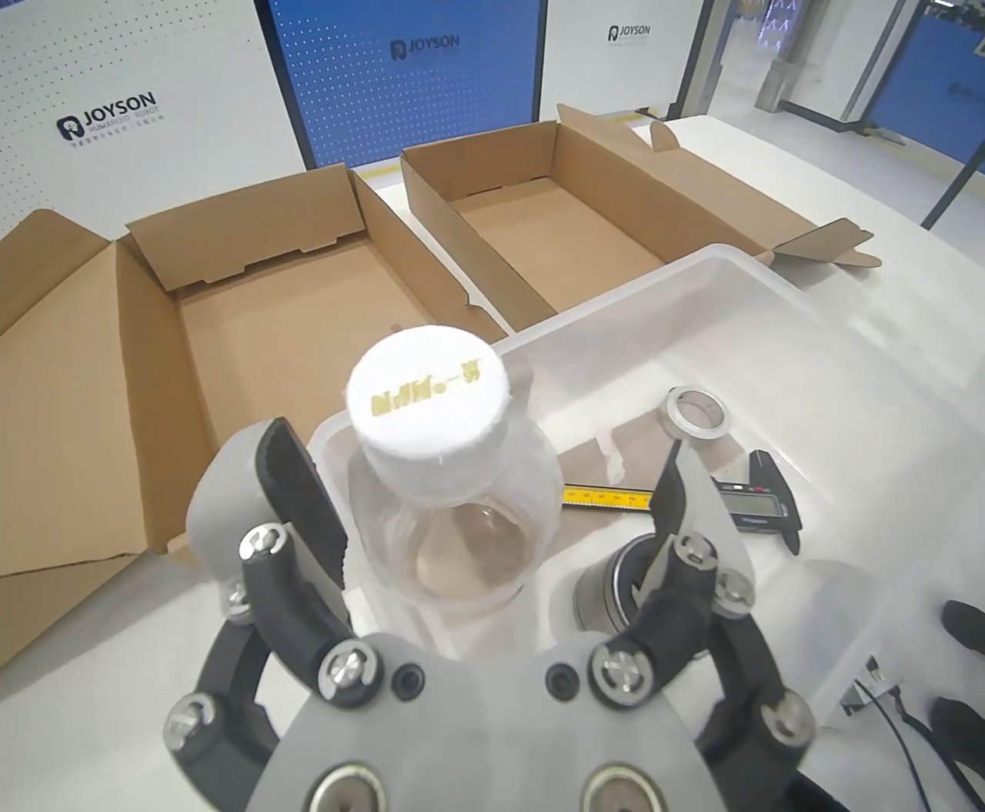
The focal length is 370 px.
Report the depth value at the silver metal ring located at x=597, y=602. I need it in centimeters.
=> 17.3
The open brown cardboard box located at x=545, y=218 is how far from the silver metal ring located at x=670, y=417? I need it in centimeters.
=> 29.7
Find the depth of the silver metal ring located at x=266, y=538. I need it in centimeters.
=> 8.5
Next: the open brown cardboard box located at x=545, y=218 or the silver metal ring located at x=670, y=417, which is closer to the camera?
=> silver metal ring
